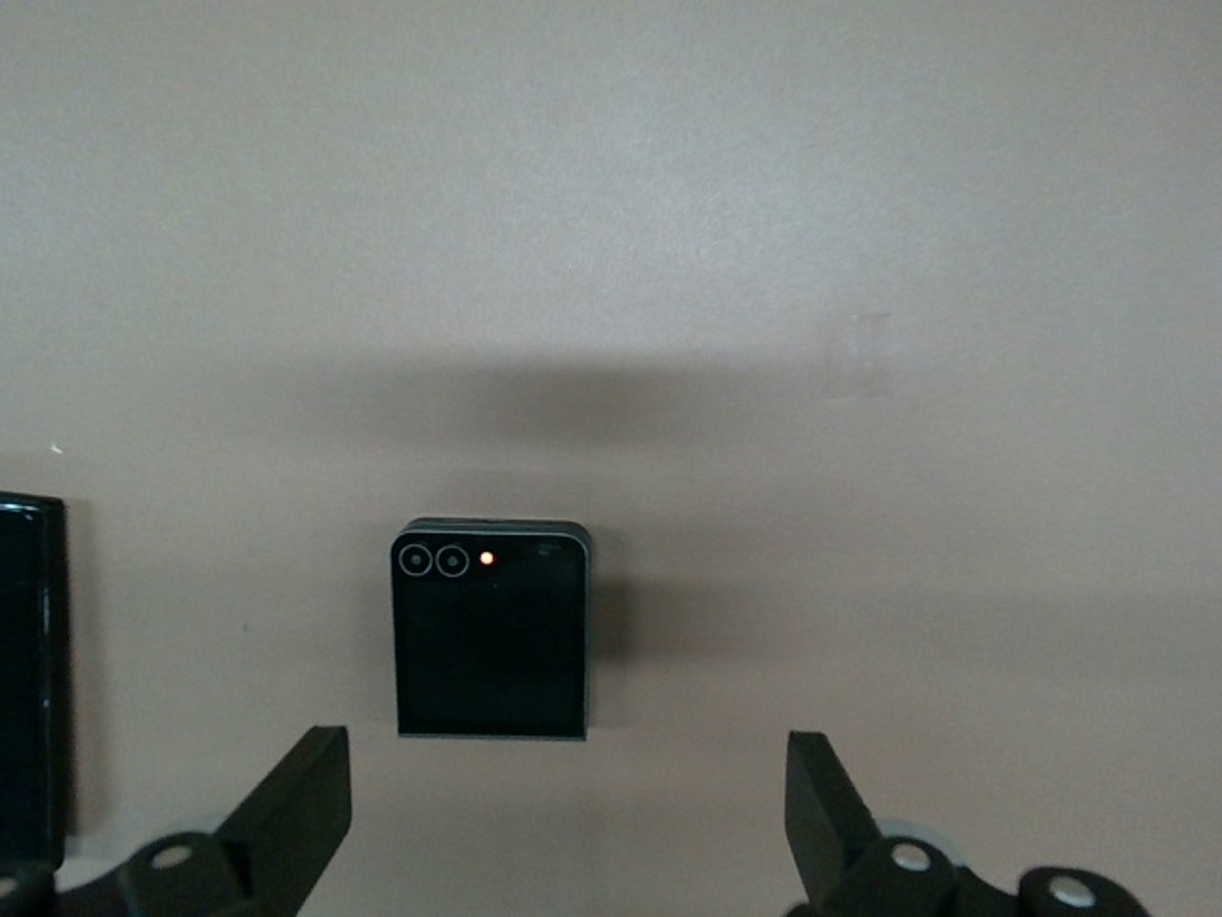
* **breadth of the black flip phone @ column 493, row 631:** 7.1 cm
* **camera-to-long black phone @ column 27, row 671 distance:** 27.9 cm
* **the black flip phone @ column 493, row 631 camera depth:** 27.0 cm
